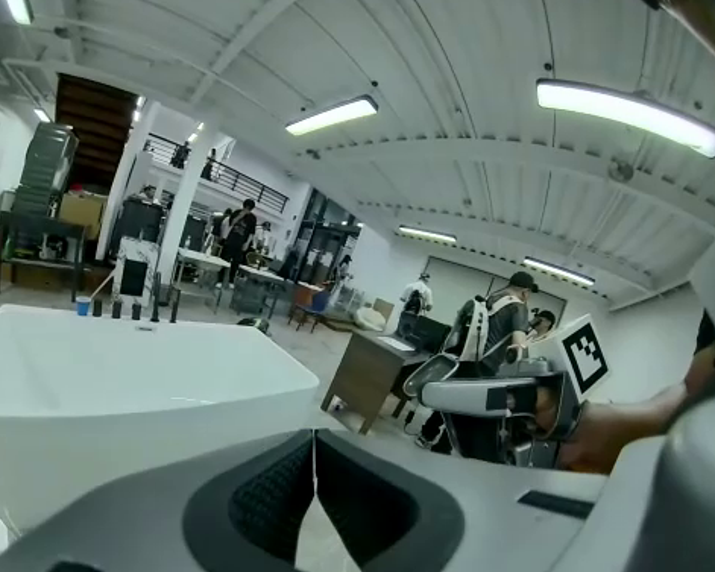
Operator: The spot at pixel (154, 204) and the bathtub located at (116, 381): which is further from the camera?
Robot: Of the spot at pixel (154, 204) and the bathtub located at (116, 381), the one sitting further away is the spot at pixel (154, 204).
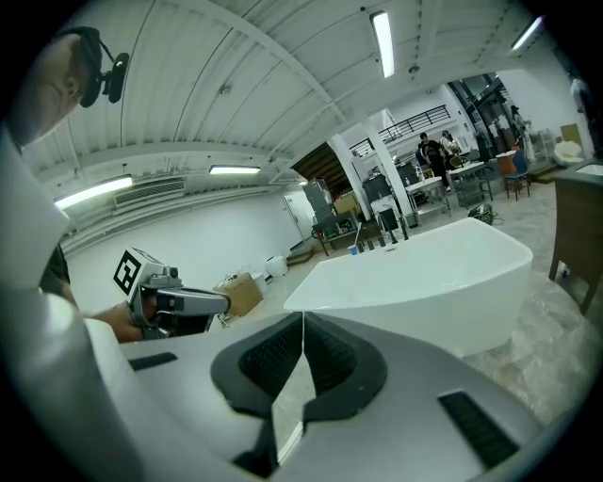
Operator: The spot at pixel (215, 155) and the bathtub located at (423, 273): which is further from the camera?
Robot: Of the spot at pixel (215, 155) and the bathtub located at (423, 273), the one sitting further away is the spot at pixel (215, 155).
